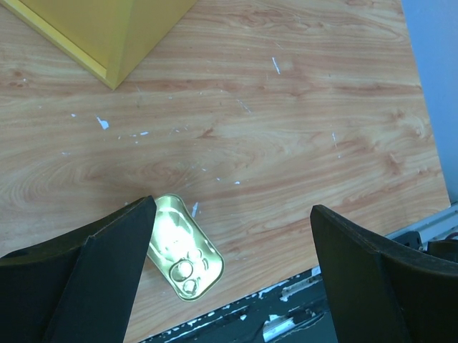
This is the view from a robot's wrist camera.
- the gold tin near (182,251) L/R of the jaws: Left.
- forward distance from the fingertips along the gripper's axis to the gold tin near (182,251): 3 cm.
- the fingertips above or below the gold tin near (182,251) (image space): Above.
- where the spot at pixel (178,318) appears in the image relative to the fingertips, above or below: Below.
